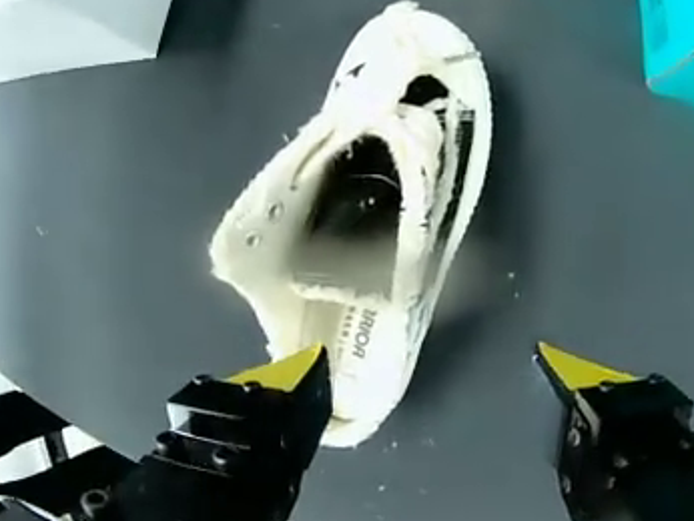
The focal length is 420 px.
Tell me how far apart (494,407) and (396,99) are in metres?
0.21

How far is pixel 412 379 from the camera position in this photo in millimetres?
273

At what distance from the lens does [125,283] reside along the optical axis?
1.072 ft

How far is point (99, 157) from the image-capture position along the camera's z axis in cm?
32.6

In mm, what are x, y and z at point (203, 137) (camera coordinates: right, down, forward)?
(-110, -87, 296)

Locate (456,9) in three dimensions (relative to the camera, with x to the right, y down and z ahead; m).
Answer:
(0.068, -0.169, 0.242)

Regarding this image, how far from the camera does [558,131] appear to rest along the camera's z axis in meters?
0.23

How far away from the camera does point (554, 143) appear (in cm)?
23.5

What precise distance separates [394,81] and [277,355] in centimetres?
15.7

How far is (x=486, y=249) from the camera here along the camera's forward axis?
0.25 metres

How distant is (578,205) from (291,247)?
0.17 meters

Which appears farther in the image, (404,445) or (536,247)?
(404,445)

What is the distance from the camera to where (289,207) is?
204 mm

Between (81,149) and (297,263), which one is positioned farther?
(81,149)

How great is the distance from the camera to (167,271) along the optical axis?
0.31 m

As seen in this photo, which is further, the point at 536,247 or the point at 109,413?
the point at 109,413

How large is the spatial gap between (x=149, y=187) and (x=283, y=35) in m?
0.16

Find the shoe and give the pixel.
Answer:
(362,189)
